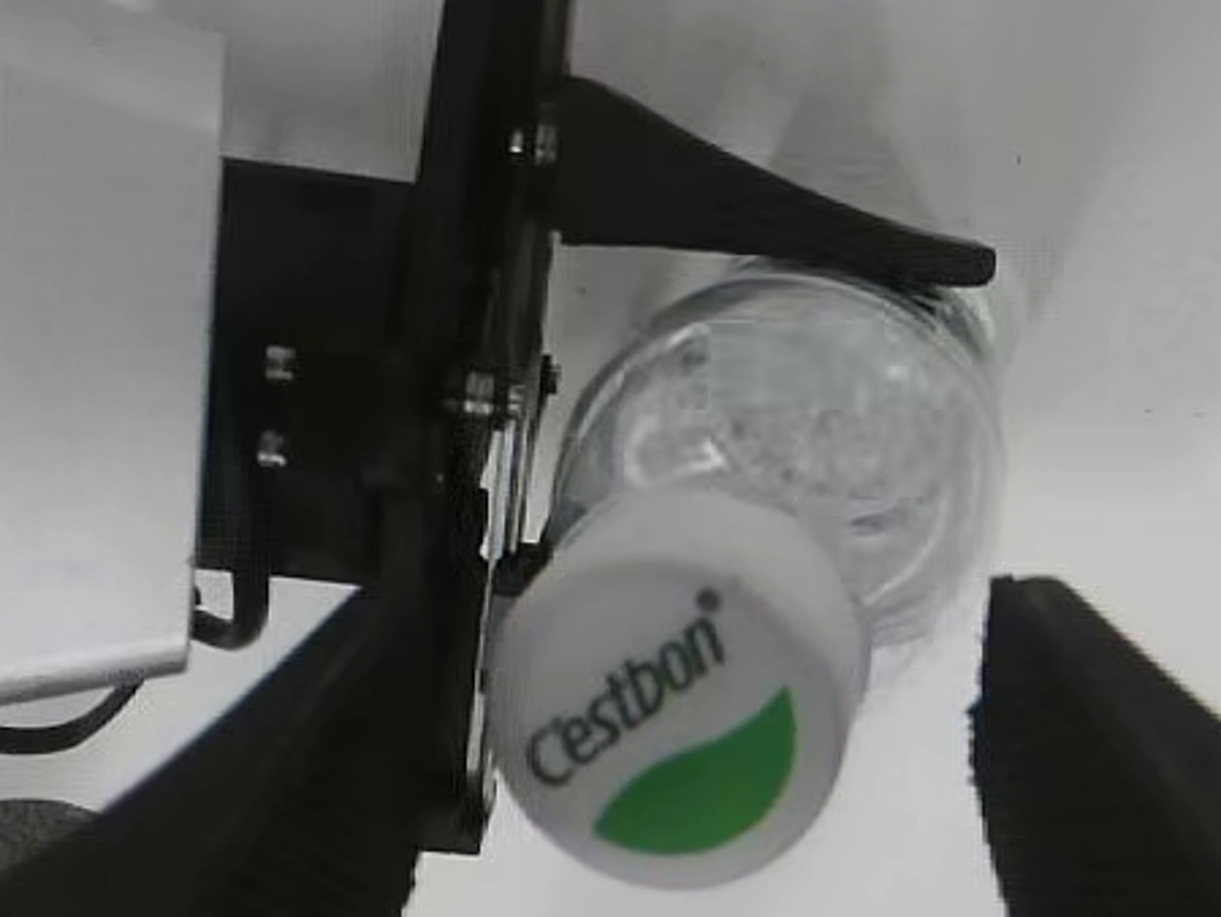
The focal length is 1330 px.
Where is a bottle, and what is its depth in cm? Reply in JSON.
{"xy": [780, 467], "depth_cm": 16.9}
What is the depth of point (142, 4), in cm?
29.4
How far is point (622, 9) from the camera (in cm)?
27.3
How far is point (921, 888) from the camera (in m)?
0.307
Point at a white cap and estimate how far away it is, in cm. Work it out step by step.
Position in the image: (676, 668)
Edges: (614, 876), (731, 497)
Apparent span = sqrt((731 - 614)^2 + (876 - 497)^2) = 397 px
Actual span ≈ 3.4 cm
Depth = focal length * actual span / apparent span = 1330 * 3.4 / 397 = 11.4 cm
